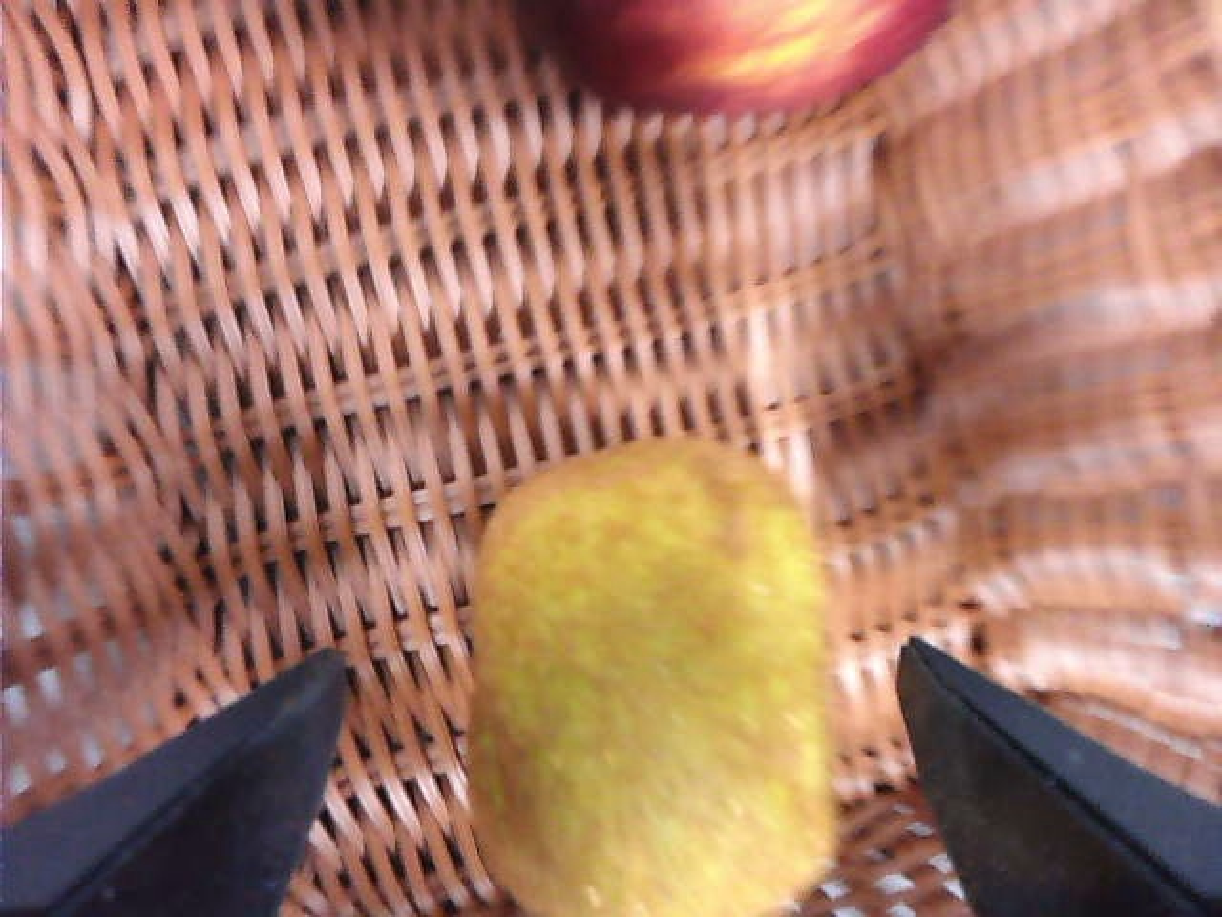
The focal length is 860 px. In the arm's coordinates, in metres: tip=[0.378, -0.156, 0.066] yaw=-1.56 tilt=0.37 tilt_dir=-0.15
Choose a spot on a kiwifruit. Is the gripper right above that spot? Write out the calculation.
Kiwifruit: at (650, 669)
Spot straight below the gripper: (633, 668)
Offset right in the picture ≈ 0.001 m
Offset up in the picture ≈ 0.004 m
Picture right, in the arm's axes = (cos(yaw), sin(yaw)) = (cos(-1.56), sin(-1.56)) = (0.011, -1.000)
Picture up, in the arm's axes = (-sin(yaw), cos(yaw)) = (1.000, 0.011)
Move = offset right · picture right + offset up · picture up = 0.001 · (0.011, -1.000) + 0.004 · (1.000, 0.011) = (0.004, -0.001) m
Goal = tip + move = (0.378, -0.156) + (0.004, -0.001) = (0.382, -0.157) m
Length of the move = √(0.004² + (-0.001)²) = 0.004 m
Lined up (within 0.02 m)? 0.004 < 0.02, so yes
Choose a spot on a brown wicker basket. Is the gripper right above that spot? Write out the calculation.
Brown wicker basket: at (287, 287)
Spot straight below the gripper: (633, 668)
Offset right in the picture ≈ -0.056 m
Offset up in the picture ≈ 0.060 m
Picture right, in the arm's axes = (cos(yaw), sin(yaw)) = (cos(-1.56), sin(-1.56)) = (0.011, -1.000)
Picture up, in the arm's axes = (-sin(yaw), cos(yaw)) = (1.000, 0.011)
Move = offset right · picture right + offset up · picture up = -0.056 · (0.011, -1.000) + 0.060 · (1.000, 0.011) = (0.059, 0.057) m
Goal = tip + move = (0.378, -0.156) + (0.059, 0.057) = (0.437, -0.099) m
Length of the move = √(0.059² + 0.057²) = 0.082 m
Lined up (within 0.02 m)? 0.082 ≥ 0.02, so no
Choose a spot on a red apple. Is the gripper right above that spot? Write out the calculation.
Red apple: at (736, 39)
Spot straight below the gripper: (633, 668)
Offset right in the picture ≈ 0.012 m
Offset up in the picture ≈ 0.083 m
Picture right, in the arm's axes = (cos(yaw), sin(yaw)) = (cos(-1.56), sin(-1.56)) = (0.011, -1.000)
Picture up, in the arm's axes = (-sin(yaw), cos(yaw)) = (1.000, 0.011)
Move = offset right · picture right + offset up · picture up = 0.012 · (0.011, -1.000) + 0.083 · (1.000, 0.011) = (0.083, -0.011) m
Goal = tip + move = (0.378, -0.156) + (0.083, -0.011) = (0.461, -0.167) m
Length of the move = √(0.083² + (-0.011)²) = 0.084 m
Lined up (within 0.02 m)? 0.084 ≥ 0.02, so no
